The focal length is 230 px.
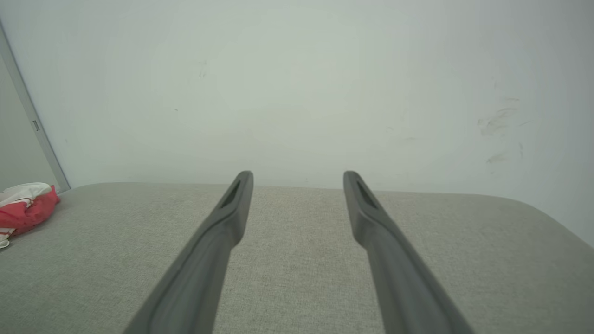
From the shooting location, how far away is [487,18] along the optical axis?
0.45 meters

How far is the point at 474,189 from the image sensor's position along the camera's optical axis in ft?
1.92

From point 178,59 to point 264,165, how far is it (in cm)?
37.5

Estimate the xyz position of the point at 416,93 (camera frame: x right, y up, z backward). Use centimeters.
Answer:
(28.6, 16.8, -53.2)

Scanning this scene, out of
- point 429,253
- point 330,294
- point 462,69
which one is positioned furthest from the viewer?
point 462,69

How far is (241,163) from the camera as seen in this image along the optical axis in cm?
69.3

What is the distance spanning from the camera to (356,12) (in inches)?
19.56

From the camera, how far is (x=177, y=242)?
1.107 ft

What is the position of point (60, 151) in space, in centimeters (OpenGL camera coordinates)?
(-90.8, 4.9, -83.6)

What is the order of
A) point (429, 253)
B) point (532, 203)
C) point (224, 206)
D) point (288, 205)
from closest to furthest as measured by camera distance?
point (224, 206) → point (429, 253) → point (288, 205) → point (532, 203)

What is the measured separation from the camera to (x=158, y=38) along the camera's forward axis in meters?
0.60

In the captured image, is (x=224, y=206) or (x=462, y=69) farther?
(x=462, y=69)

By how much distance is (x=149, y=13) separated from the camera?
1.909ft

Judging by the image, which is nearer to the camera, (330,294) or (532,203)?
(330,294)

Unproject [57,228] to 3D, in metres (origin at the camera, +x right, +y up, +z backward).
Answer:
(-0.438, -0.118, -0.394)

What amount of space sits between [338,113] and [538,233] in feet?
1.43

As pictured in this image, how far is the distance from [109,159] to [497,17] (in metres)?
1.18

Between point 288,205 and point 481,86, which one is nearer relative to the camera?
point 288,205

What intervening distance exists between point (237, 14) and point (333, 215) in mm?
522

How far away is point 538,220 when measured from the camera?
1.157 feet

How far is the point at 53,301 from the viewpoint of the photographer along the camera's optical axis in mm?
253

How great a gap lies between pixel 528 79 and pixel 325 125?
462mm

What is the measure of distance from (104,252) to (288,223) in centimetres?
27.9
